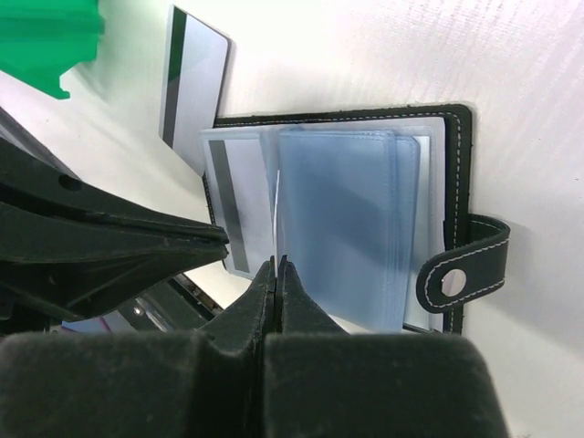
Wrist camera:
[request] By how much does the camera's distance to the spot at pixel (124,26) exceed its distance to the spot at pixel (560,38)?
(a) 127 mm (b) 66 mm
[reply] (a)
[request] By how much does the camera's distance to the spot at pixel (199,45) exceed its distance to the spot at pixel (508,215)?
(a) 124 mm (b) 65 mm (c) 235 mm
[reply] (b)
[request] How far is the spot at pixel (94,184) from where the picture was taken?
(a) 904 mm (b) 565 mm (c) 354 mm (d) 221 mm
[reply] (c)
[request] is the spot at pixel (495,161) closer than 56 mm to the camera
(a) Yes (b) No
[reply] (b)
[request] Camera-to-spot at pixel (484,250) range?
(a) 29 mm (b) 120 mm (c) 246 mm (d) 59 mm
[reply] (b)
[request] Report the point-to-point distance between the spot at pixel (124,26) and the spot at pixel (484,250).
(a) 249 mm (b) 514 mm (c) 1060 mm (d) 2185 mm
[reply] (a)
